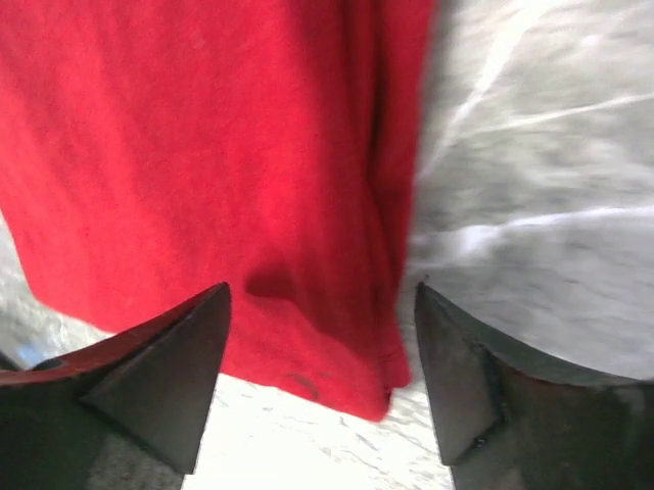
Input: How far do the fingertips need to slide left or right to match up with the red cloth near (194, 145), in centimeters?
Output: 4.5 to the left
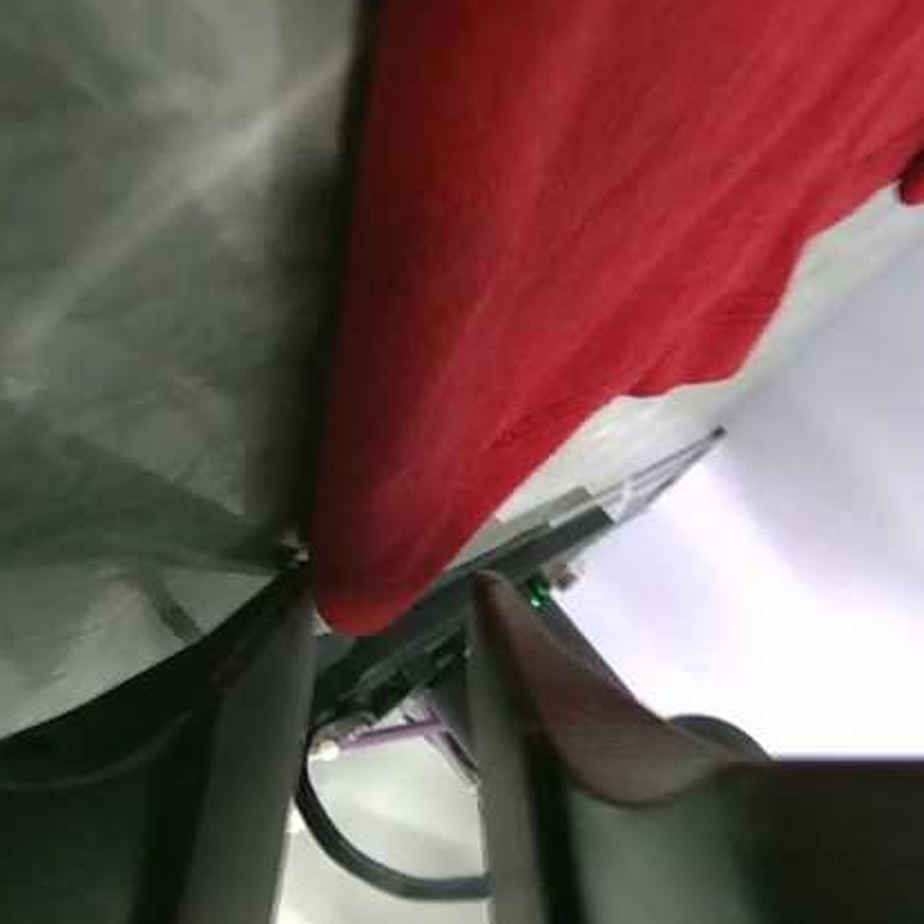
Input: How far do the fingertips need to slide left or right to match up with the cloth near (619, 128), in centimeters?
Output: 2.5 to the right
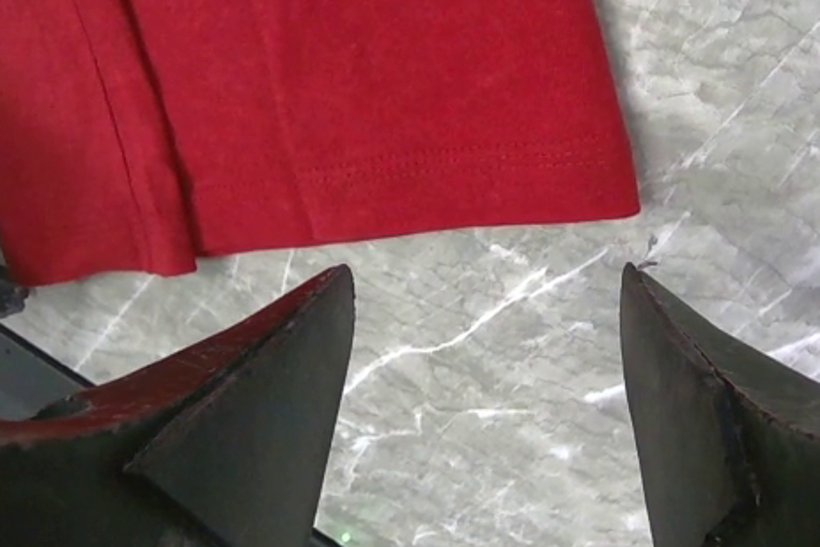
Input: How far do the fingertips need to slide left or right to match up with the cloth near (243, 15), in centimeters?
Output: 8.4 to the left
